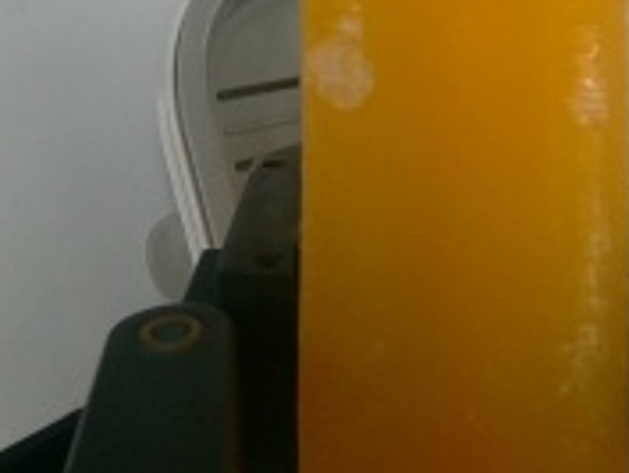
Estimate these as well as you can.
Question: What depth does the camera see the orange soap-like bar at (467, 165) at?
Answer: 0.069 m

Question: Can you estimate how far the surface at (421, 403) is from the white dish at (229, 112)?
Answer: 0.105 m

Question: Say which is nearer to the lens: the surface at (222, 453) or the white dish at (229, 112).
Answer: The surface at (222, 453)

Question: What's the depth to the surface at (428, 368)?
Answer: 0.072 m

